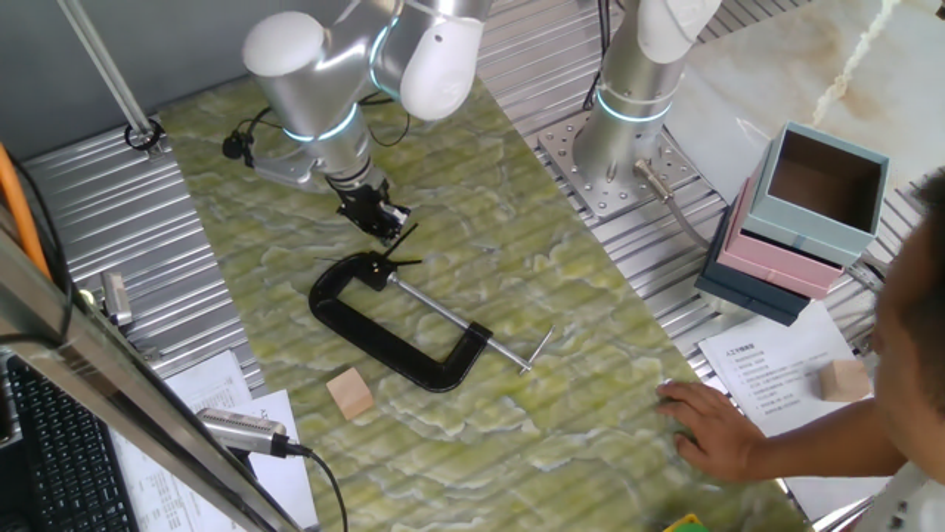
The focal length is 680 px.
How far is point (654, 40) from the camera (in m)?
0.97
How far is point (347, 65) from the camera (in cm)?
78.8
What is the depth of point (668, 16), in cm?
92.8
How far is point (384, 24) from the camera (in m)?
0.78
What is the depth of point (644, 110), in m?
1.10
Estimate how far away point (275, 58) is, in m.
0.74
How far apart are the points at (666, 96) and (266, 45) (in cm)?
64.3
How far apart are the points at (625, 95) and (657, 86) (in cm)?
5.2
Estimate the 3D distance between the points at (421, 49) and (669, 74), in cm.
46.8
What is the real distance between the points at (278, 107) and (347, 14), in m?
0.14
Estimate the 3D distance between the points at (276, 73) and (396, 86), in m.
0.13
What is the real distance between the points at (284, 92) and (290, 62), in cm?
4.4
